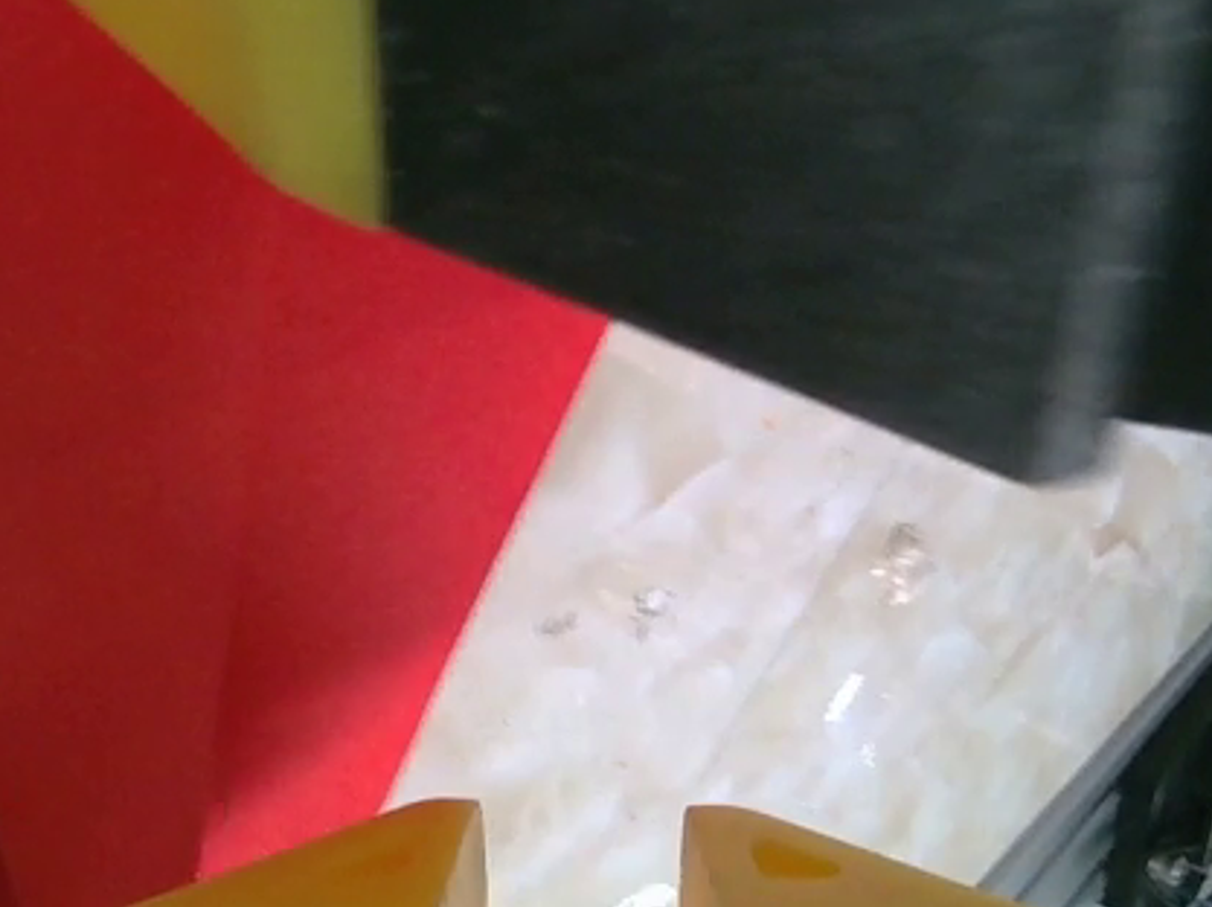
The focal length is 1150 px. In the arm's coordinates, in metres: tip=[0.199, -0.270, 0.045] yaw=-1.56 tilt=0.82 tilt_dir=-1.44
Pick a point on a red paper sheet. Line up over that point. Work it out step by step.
Red paper sheet: pixel (167, 452)
Going straight down, the gripper lands at: (354, 705)
Offset right in the picture ≈ -0.016 m
Offset up in the picture ≈ 0.031 m
Picture right, in the arm's axes = (cos(yaw), sin(yaw)) = (cos(-1.56), sin(-1.56)) = (0.011, -1.000)
Picture up, in the arm's axes = (-sin(yaw), cos(yaw)) = (1.000, 0.011)
Move = offset right × picture right + offset up × picture up = -0.016 × (0.011, -1.000) + 0.031 × (1.000, 0.011) = (0.031, 0.016) m
Target = tip + move = (0.199, -0.270) + (0.031, 0.016) = (0.230, -0.254) m
Distance to move = √(0.031² + 0.016²) = 0.035 m
Lined up already (within 0.02 m)? 0.035 ≥ 0.02, so no
